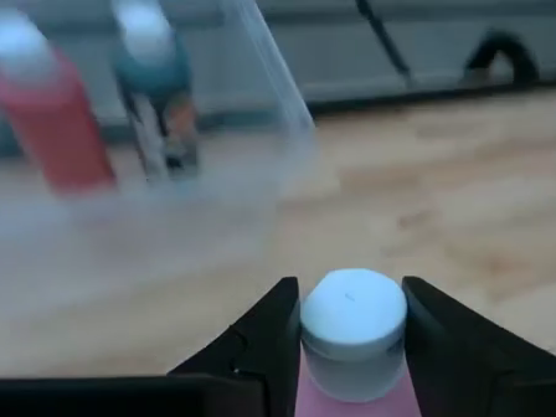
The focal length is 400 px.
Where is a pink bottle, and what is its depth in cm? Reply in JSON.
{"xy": [35, 86], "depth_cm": 22.5}
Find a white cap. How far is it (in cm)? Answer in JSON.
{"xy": [15, 42], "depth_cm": 21.0}
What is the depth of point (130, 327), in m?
0.305
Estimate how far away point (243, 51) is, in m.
0.302
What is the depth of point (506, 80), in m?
0.536
